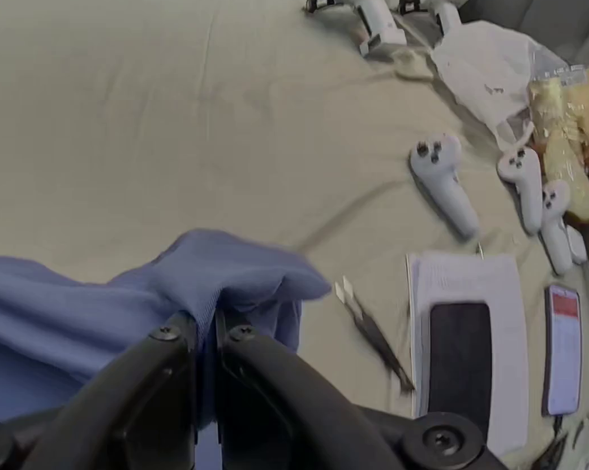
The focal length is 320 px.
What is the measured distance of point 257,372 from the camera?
7.6 centimetres

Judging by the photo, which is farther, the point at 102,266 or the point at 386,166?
the point at 386,166

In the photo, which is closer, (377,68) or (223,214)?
(223,214)

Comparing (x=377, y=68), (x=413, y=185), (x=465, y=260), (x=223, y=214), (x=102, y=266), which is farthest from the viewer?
(x=377, y=68)

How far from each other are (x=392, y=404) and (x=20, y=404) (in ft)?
0.960

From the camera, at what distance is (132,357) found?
0.072m

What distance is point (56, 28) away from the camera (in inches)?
15.12

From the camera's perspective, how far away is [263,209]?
306 millimetres

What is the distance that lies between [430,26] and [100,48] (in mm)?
741

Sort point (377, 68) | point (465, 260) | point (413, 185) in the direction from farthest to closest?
point (377, 68)
point (413, 185)
point (465, 260)

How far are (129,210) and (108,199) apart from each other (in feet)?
0.083

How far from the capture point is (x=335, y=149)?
367mm

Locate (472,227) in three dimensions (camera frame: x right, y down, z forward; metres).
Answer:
(0.206, 0.000, 0.343)

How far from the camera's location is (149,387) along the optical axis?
6.6 centimetres

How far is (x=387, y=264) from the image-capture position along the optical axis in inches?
12.25

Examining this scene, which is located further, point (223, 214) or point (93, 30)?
point (93, 30)

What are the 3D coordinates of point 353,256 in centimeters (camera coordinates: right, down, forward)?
(5.7, 2.1, 30.7)

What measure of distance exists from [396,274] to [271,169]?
6.54 inches

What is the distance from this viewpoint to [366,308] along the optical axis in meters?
0.285

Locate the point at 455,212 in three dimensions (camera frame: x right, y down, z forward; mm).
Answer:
(186, -18, 349)

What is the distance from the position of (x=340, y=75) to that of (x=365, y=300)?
0.339 metres

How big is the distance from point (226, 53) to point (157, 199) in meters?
0.281

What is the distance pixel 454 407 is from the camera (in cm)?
25.0
